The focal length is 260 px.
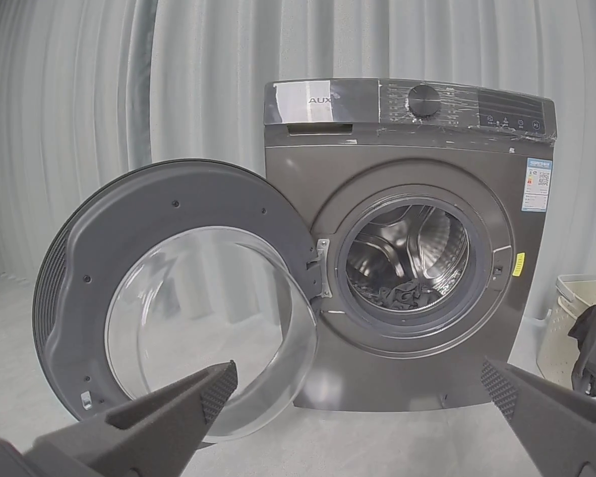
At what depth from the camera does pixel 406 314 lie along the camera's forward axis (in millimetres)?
611

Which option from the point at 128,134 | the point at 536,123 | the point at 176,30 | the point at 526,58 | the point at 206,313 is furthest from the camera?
the point at 206,313

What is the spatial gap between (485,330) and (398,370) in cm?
24.2

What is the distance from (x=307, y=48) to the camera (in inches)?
31.13

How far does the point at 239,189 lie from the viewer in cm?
36.3

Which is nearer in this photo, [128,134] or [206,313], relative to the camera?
[128,134]

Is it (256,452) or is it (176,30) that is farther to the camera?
(176,30)

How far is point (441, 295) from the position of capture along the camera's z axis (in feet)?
2.21

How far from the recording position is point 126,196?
26.8 cm

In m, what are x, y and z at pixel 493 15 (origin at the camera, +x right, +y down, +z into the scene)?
(0.673, -0.841, 0.592)

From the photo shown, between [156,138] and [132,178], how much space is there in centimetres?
84.8

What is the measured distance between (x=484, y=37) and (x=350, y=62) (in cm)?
49.2

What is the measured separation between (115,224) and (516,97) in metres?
0.67

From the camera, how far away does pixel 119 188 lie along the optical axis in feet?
0.89

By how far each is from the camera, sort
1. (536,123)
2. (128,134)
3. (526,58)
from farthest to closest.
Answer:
(128,134)
(526,58)
(536,123)

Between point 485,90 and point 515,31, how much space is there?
685mm

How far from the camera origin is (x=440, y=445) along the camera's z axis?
51.0 cm

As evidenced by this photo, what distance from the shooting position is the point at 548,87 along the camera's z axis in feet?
2.06

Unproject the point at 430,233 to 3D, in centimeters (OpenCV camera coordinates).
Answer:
(42.0, -1.4, 76.3)

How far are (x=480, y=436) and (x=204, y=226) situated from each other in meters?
0.84

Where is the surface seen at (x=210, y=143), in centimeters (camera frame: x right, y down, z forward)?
(-34.5, -35.7, 96.9)

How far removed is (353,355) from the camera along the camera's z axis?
599mm

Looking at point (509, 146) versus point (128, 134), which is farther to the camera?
point (128, 134)
